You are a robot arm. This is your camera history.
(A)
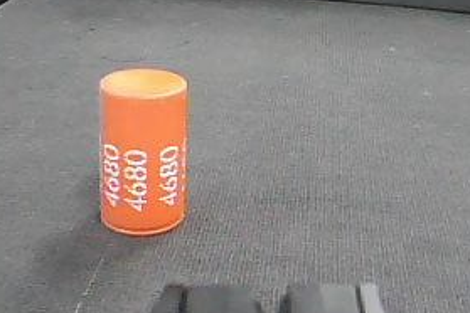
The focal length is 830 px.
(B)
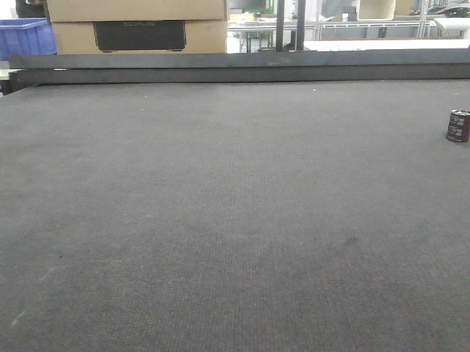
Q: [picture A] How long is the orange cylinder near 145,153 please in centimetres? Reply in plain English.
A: At full length, the orange cylinder near 145,153 measures close to 9.0 cm.
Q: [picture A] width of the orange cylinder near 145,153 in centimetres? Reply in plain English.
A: From the image, the width of the orange cylinder near 145,153 is estimated at 4.4 cm.
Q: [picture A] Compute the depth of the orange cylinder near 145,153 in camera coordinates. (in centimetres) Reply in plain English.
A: The camera sees the orange cylinder near 145,153 at a depth of 42.6 cm.
